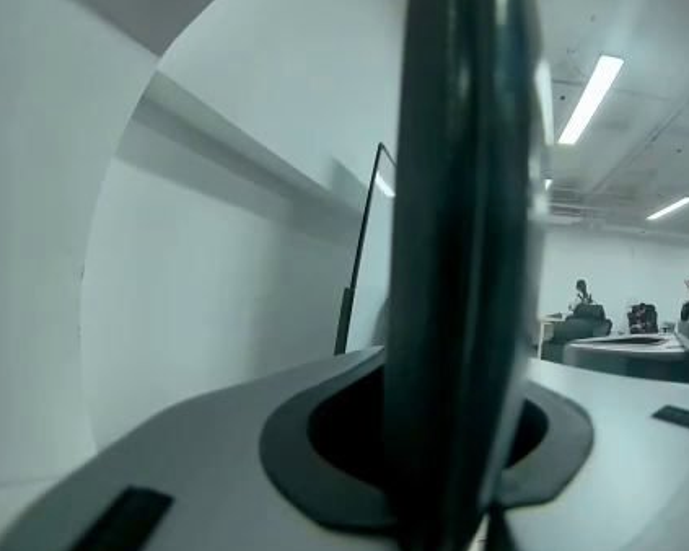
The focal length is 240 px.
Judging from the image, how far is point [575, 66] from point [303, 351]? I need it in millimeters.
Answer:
3186 millimeters
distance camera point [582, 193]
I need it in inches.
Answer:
122.6 inches
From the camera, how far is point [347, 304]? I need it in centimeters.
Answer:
86.3 centimeters
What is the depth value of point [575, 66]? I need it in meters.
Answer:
1.077 meters
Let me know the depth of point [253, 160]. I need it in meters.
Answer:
0.727 meters
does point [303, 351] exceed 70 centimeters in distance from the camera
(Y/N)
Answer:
Y
